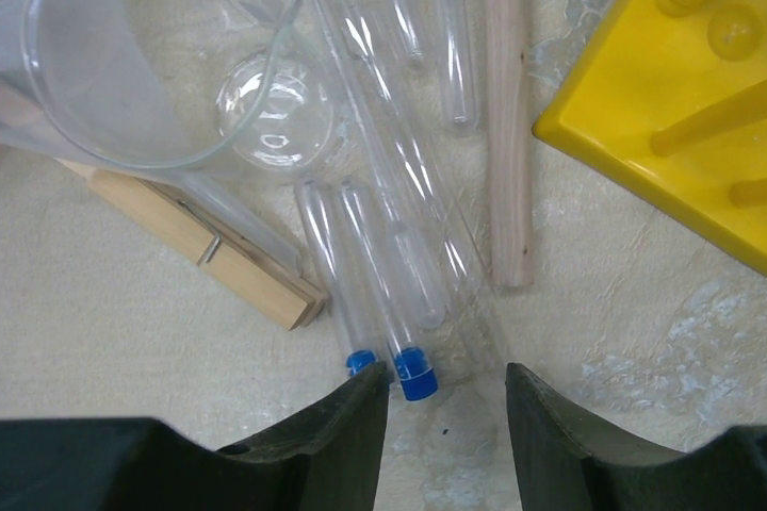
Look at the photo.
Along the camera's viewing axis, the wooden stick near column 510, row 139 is 0.16 m out.
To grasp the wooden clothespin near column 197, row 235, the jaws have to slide left.
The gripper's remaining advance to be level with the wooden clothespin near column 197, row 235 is 0.04 m.
